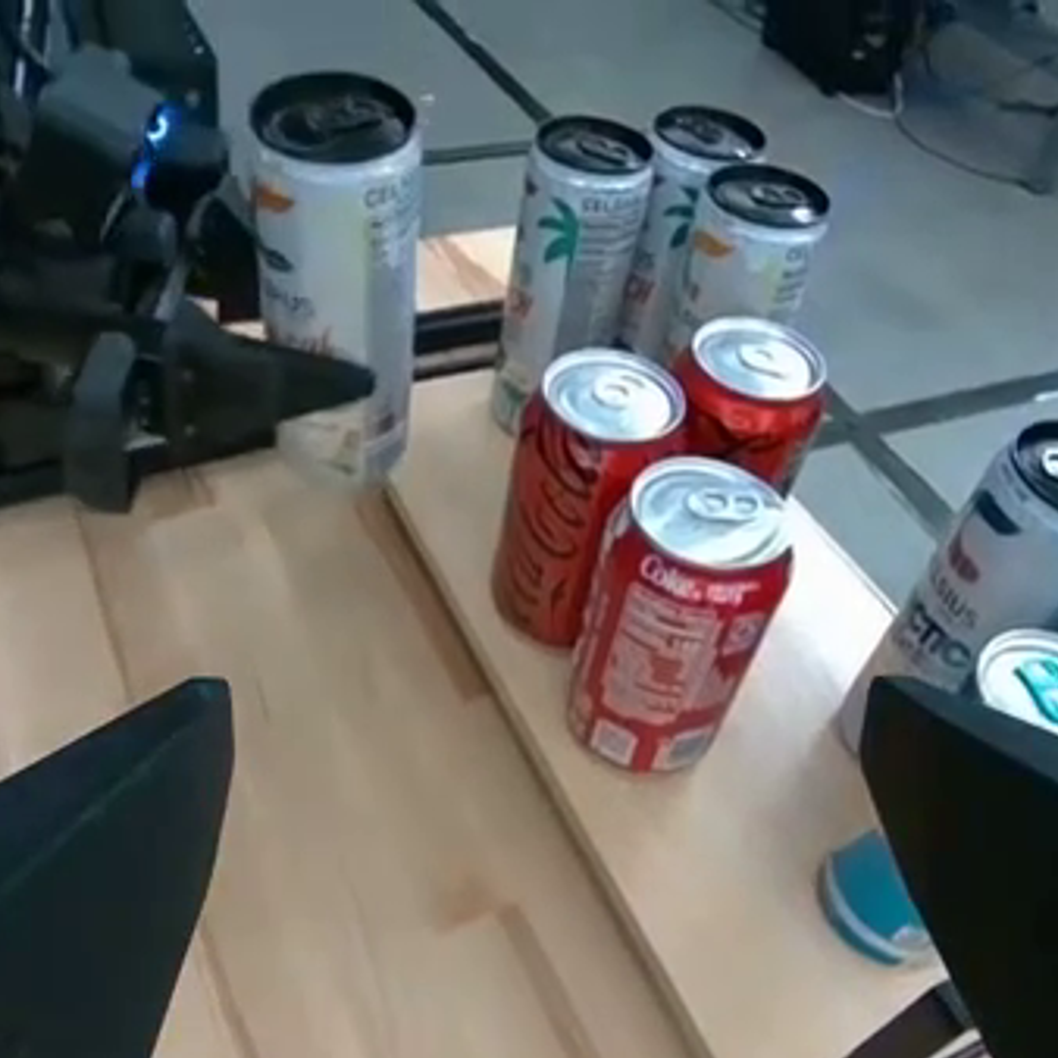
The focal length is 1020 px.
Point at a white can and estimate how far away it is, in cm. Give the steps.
Pixel: (583, 208)
Edges: (514, 268), (625, 285)
Apparent size = √((625 - 514)² + (285 - 268)²) = 112 px
True size ≈ 5.3 cm
Distance from the camera = focal length · true size / apparent size = 1020 · 5.3 / 112 = 48.3 cm
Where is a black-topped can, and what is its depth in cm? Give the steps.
Pixel: (765, 208)
Edges: (691, 254), (805, 288)
Apparent size = √((805 - 691)² + (288 - 254)²) = 119 px
True size ≈ 5.2 cm
Distance from the camera = focal length · true size / apparent size = 1020 · 5.2 / 119 = 44.6 cm
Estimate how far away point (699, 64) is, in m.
3.26
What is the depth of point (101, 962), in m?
0.08
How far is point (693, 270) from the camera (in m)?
0.46
